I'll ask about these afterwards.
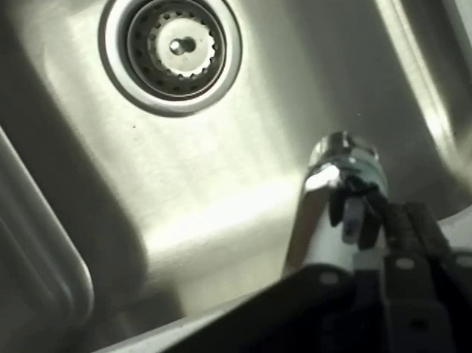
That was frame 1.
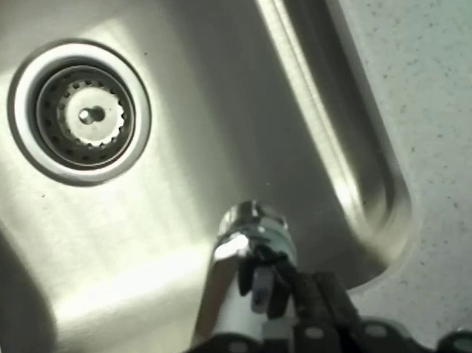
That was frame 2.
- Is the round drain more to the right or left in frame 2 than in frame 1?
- Left.
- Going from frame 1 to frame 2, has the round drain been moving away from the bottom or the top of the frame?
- The top.
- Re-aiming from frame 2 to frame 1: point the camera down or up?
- Down.
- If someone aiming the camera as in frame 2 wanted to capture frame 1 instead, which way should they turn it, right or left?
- Left.
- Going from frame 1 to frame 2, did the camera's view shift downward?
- No.
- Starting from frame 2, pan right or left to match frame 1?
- Left.
